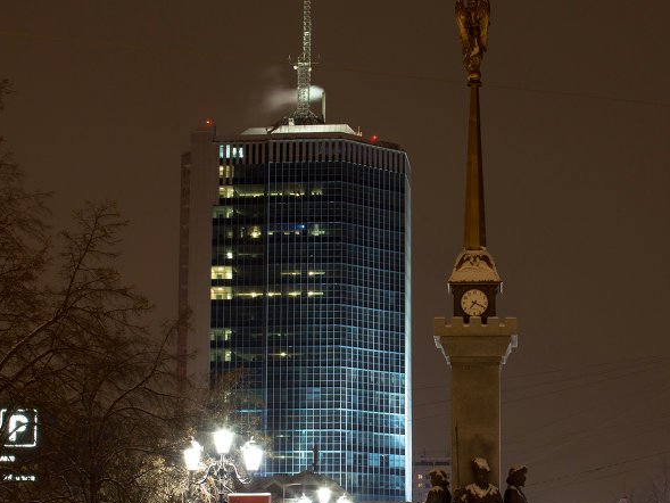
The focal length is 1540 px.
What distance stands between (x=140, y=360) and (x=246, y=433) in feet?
80.3

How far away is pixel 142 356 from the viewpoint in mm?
30306

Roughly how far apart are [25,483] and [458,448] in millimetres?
7957

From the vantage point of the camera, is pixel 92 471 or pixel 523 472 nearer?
pixel 523 472

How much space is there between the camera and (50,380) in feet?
84.2

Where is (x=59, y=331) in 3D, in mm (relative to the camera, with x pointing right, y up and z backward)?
(-4446, -1307, -25420)

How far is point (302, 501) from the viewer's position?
67.9 metres

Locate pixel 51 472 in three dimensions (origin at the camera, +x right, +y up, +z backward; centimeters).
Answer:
(-500, -392, -2766)

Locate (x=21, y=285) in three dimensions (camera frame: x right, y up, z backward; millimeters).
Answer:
(-5051, -551, -25403)

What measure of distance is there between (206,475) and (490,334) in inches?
717

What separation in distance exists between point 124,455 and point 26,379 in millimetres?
9405

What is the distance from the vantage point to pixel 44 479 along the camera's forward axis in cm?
2744

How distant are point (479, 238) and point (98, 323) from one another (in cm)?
716

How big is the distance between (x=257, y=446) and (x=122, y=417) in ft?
26.8

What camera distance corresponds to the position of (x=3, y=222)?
25351mm

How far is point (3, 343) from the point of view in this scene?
2531 centimetres

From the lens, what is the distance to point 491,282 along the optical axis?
89.1 feet

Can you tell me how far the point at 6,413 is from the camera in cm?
2571

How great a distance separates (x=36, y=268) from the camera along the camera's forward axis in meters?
25.6
